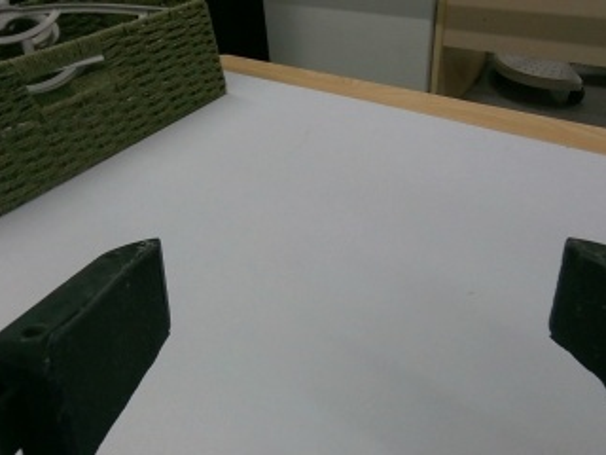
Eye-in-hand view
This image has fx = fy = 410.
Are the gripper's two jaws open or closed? Open
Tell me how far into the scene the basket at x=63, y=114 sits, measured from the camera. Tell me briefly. About 16.5 inches from the camera.
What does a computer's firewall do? It monitors network traffic and blocks connections that its rules don't allow.
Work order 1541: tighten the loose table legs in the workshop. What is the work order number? 1541
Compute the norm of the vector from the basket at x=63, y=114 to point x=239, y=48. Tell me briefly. Roughly 50.1 inches in a straight line.
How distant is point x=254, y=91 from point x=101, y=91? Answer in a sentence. That's roughly 7.7 inches.
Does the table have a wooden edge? Yes, the white tabletop has a light wood edge.
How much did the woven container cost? The photo can't show that.
